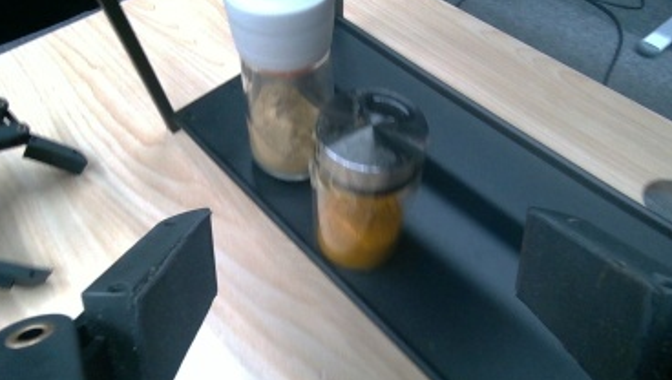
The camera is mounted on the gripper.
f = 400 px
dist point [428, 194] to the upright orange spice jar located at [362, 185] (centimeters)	12.5
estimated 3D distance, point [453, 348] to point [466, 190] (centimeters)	11.5
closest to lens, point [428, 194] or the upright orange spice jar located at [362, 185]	upright orange spice jar located at [362, 185]
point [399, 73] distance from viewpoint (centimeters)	36.7
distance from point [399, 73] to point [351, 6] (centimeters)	13.1
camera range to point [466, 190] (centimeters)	29.5
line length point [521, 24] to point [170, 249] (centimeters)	187.5
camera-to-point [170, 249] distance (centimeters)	7.6
